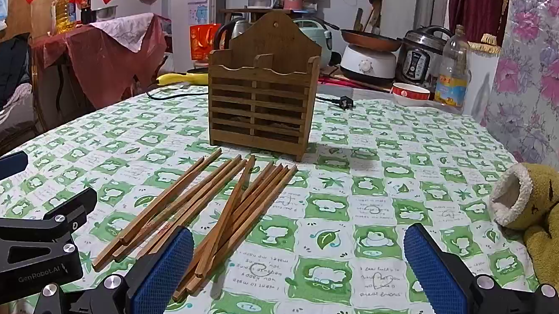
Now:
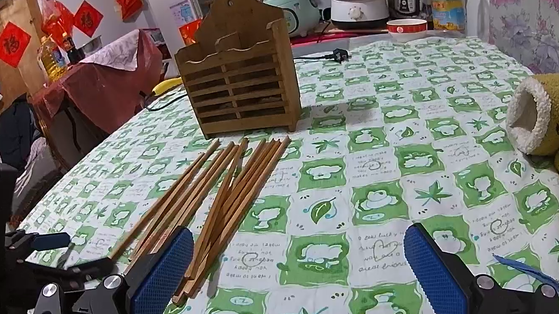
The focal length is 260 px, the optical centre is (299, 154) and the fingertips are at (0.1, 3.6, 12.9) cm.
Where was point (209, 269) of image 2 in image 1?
[214, 271]
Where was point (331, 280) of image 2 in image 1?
[335, 299]
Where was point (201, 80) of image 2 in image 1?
[227, 87]
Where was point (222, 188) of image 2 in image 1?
[233, 197]
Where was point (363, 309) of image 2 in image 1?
out of view
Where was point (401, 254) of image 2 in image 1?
[396, 285]
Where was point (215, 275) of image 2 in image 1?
[220, 278]
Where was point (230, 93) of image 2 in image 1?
[252, 109]
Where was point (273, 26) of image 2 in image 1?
[314, 62]
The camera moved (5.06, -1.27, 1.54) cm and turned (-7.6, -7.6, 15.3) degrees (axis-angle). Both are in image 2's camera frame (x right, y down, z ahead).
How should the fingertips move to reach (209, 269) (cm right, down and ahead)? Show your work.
Same point in image 1: (214, 271)
Lens distortion: too large to triangulate
Estimated depth: about 17.5 cm
Right of the camera: about -6.8 cm
Down from the camera: about 8.8 cm
From the fingertips = (right, down, depth) - fingertips = (-6.8, 8.8, 17.5) - (0.1, 3.6, 12.9) = (-6.9, 5.2, 4.6) cm
Between the fingers? no
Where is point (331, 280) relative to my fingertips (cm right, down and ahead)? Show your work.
Same point in image 1: (335, 299)
Lens distortion: too large to triangulate
Estimated depth: about 15.1 cm
Right of the camera: about 2.0 cm
Down from the camera: about 8.1 cm
From the fingertips = (right, down, depth) - fingertips = (2.0, 8.1, 15.1) - (0.1, 3.6, 12.9) = (1.9, 4.5, 2.2) cm
Between the fingers? no
